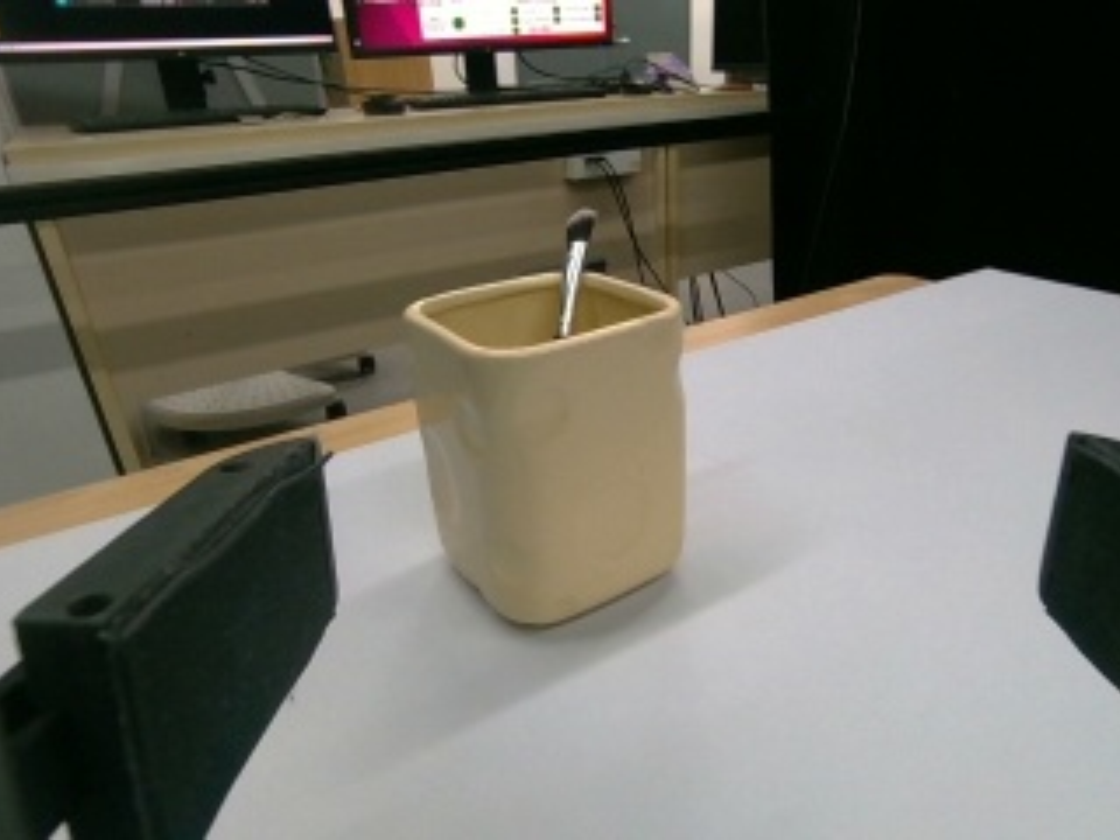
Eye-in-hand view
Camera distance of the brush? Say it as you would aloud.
thirty centimetres
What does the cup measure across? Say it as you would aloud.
ten centimetres
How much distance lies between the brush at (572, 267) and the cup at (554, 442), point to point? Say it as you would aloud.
nine centimetres
